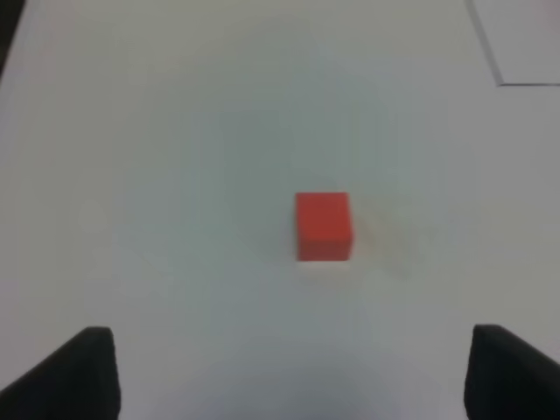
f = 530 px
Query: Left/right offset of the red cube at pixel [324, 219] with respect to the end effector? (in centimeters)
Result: 2.6 cm right, roughly.
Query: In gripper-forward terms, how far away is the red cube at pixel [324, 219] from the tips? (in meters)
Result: About 0.243 m, forward only.
